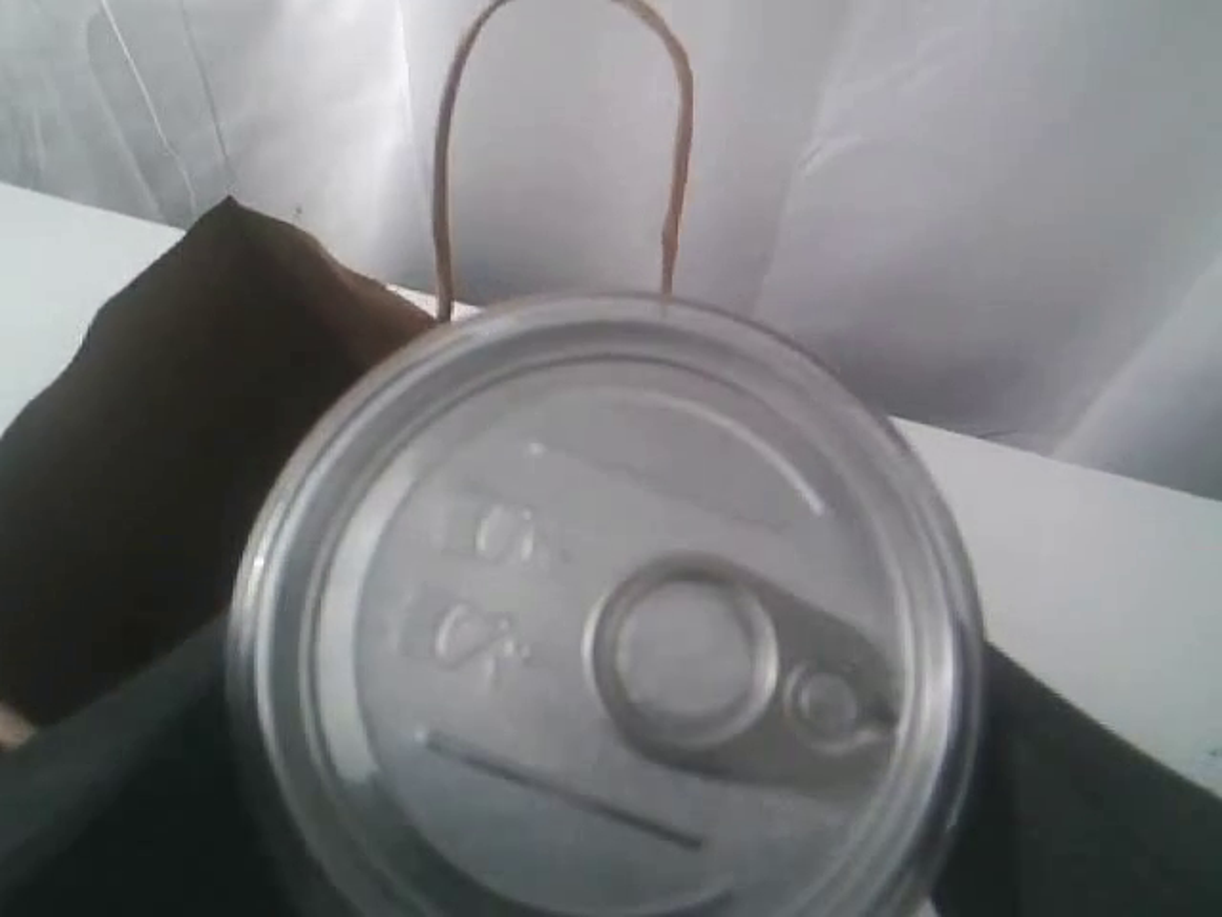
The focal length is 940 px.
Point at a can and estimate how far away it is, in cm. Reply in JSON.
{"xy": [604, 631], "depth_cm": 10.4}
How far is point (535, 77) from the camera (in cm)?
56.1
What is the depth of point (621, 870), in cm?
10.0
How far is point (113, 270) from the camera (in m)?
0.59
